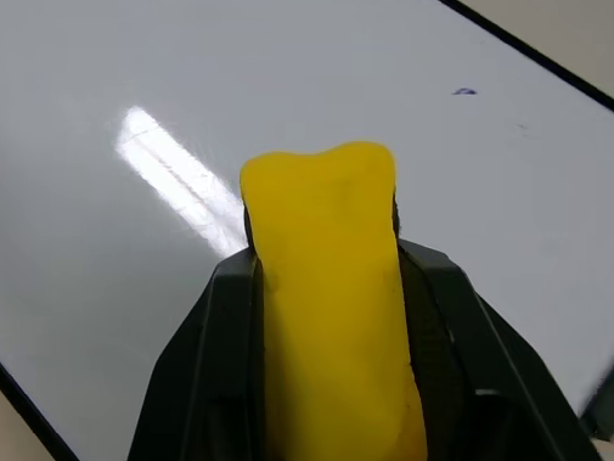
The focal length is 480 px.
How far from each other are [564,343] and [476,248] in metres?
0.037

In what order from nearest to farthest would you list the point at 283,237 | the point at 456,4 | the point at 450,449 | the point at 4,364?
the point at 450,449 → the point at 283,237 → the point at 4,364 → the point at 456,4

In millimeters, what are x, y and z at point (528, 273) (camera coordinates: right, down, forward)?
(68, 13, 152)

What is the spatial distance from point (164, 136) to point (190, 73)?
0.086 feet

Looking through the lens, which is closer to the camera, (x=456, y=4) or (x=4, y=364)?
(x=4, y=364)

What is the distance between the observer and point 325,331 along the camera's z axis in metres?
0.084

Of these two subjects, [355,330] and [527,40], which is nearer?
[355,330]

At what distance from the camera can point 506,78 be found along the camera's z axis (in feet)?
0.571

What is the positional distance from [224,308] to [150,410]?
1.8 centimetres

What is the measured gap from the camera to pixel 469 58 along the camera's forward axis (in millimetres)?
176

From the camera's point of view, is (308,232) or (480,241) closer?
(308,232)

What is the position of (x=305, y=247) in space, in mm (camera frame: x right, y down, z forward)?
(0, 3, 91)

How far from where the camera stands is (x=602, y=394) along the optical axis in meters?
0.142

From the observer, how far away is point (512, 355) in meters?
0.067

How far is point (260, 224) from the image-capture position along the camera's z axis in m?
0.094

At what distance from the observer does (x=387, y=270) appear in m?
0.090

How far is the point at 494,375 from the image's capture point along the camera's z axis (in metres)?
0.065

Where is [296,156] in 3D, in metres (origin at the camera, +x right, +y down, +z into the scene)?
(-0.002, -0.017, 0.107)

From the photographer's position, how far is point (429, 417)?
7.6cm

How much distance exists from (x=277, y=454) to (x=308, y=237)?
0.125 ft

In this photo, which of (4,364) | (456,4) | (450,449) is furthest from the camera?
(456,4)

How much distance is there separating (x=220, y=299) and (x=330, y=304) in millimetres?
21

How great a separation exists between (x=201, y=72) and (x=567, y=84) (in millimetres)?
131
